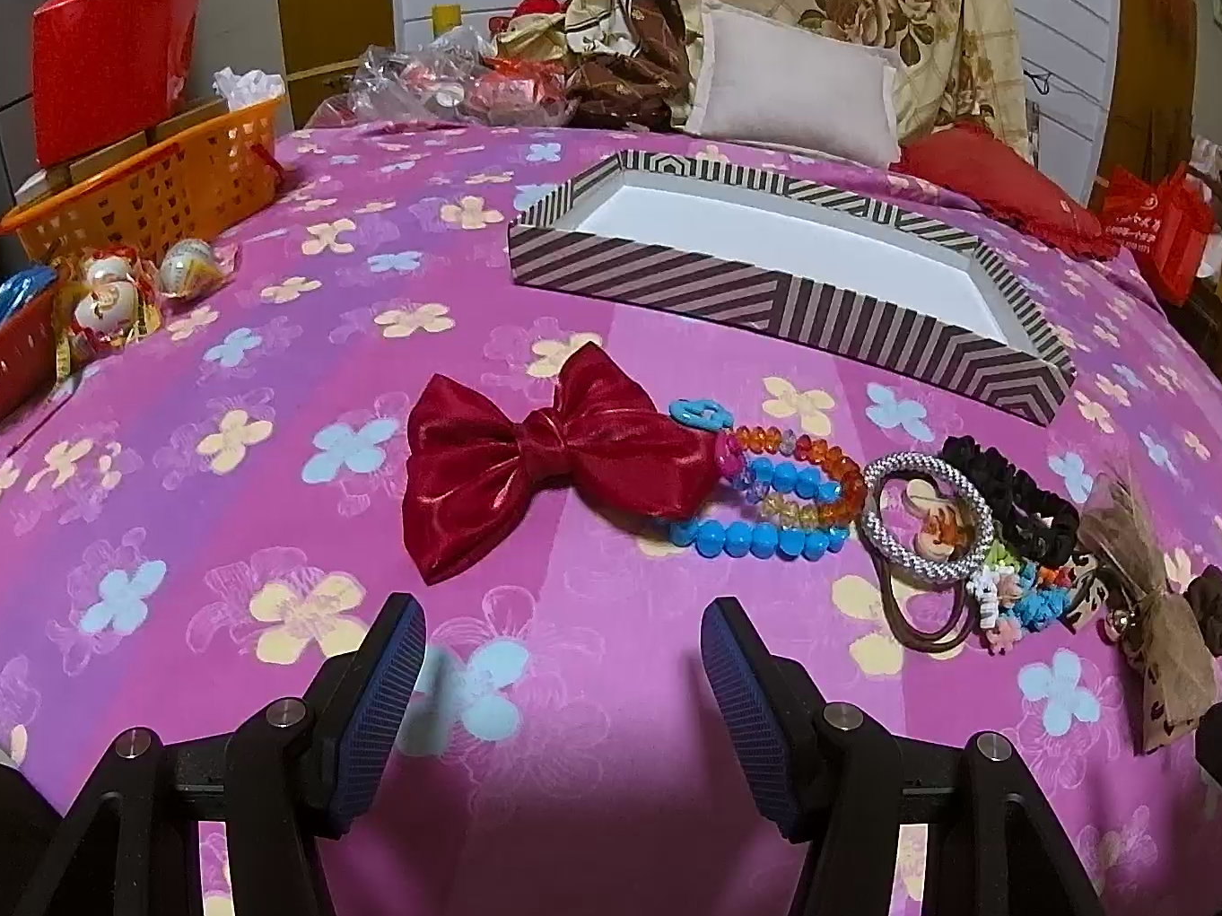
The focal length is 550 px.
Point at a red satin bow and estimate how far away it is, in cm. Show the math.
Position in the image: (475, 466)
Endpoints: (407, 486), (670, 419)
Apparent span = √((670 − 407)² + (486 − 419)²) = 271 px
Actual span ≈ 8.9 cm
Distance = focal length × actual span / apparent span = 550 × 8.9 / 271 = 18.1 cm
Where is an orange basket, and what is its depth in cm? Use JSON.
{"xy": [191, 186], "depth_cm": 37.2}
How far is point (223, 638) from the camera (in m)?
0.147
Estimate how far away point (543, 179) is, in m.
0.473
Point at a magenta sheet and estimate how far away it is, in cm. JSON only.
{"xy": [565, 875], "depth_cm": 10.4}
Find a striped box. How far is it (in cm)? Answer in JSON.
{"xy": [849, 324], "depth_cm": 23.9}
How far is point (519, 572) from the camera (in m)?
0.167
